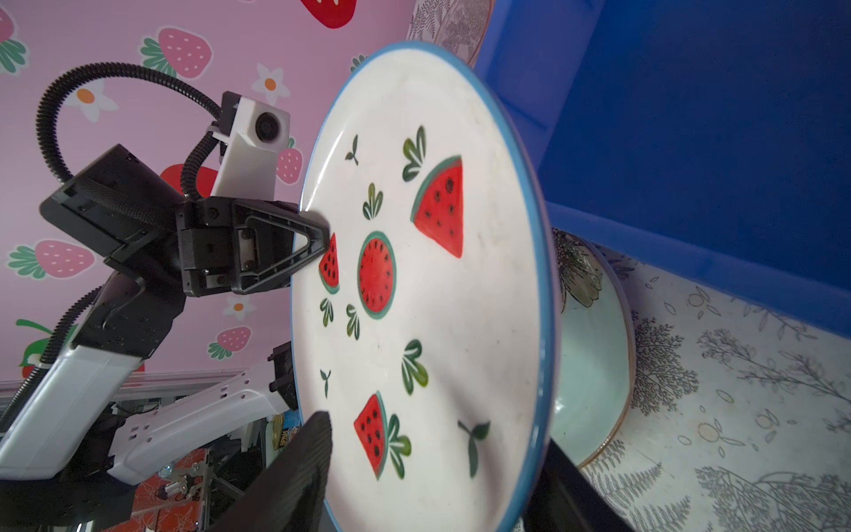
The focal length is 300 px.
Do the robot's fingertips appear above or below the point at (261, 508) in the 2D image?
above
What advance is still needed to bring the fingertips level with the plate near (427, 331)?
2.6cm
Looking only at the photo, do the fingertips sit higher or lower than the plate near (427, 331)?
lower
